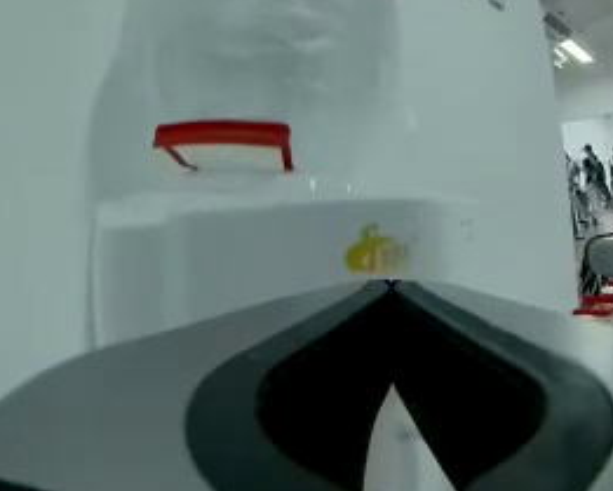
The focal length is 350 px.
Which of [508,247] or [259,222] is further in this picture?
[508,247]

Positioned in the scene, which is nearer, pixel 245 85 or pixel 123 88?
pixel 245 85

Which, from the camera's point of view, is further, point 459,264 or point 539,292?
point 539,292

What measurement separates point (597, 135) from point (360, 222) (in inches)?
293.02

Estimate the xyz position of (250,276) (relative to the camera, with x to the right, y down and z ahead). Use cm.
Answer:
(-2.8, 1.5, 18.8)

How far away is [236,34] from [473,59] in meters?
0.760

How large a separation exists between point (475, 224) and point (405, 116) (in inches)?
16.53

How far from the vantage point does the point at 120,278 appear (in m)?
0.162

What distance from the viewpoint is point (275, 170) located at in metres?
0.283

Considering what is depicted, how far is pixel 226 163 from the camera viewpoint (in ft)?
0.931

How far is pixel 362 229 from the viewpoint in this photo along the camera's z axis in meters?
0.221

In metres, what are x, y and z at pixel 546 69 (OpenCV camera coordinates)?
(0.867, -0.596, 0.975)

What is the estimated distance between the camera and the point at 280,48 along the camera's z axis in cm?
23.1

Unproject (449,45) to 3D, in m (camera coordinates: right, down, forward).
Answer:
(0.328, -0.459, 0.689)

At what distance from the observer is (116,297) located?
0.533 feet

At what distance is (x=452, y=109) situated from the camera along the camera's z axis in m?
0.703

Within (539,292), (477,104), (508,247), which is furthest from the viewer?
(539,292)

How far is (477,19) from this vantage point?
29.33 inches

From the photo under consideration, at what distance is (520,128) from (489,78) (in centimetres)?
20.1

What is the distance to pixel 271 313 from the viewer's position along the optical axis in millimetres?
94

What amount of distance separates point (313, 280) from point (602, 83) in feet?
22.098

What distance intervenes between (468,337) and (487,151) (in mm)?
853

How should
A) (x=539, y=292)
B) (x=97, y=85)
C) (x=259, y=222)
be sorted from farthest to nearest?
(x=539, y=292), (x=97, y=85), (x=259, y=222)
